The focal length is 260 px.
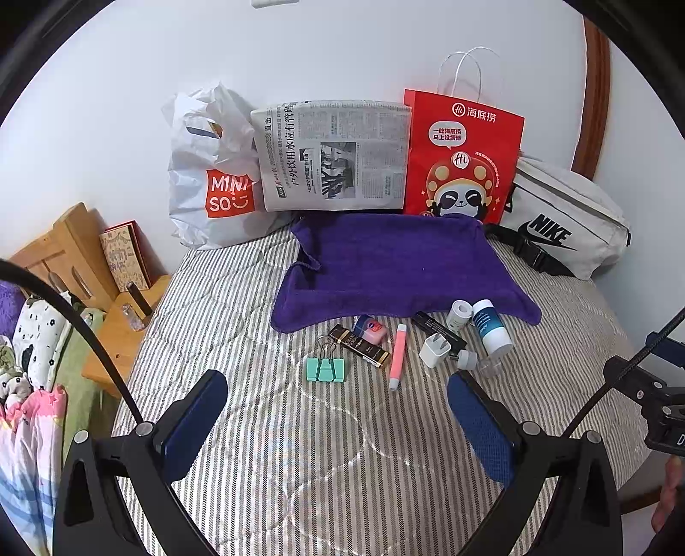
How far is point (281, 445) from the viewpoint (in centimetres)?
23.2

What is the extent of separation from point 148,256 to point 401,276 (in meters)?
0.738

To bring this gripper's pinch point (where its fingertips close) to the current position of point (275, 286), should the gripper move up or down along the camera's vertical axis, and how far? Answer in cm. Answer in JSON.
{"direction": "up", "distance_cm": 5.0}

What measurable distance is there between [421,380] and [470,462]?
0.114 metres

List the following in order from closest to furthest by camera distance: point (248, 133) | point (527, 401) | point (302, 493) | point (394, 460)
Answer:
point (302, 493), point (394, 460), point (527, 401), point (248, 133)

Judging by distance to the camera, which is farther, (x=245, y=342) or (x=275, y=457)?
(x=245, y=342)

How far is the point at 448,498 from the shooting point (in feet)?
0.597

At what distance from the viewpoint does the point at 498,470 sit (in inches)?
2.26

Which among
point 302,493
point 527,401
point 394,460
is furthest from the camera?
point 527,401

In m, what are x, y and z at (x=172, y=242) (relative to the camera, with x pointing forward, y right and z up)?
(0.635, -0.471, 0.155)

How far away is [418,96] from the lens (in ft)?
1.064

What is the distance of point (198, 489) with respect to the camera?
18.8 cm

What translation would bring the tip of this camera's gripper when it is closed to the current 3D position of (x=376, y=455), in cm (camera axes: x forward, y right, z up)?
(9.3, 3.9, -12.2)

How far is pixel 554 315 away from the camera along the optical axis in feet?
1.095

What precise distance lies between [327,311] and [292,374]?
93mm

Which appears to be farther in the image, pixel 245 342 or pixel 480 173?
pixel 480 173

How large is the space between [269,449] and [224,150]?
376 millimetres

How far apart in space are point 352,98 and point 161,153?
45.9 cm

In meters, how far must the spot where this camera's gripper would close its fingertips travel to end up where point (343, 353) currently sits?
0.185

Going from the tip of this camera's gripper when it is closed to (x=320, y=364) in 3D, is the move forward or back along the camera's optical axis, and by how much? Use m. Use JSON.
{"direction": "forward", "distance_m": 0.155}

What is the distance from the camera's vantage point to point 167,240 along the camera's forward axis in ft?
2.061

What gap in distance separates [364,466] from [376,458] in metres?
0.015

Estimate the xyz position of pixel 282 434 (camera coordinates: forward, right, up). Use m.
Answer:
(0.240, -0.056, -0.142)

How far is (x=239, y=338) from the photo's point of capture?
330 mm

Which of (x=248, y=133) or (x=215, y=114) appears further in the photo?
(x=248, y=133)

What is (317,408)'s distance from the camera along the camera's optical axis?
0.865 ft

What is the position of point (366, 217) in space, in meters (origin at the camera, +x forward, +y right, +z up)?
(0.471, 0.054, 0.146)
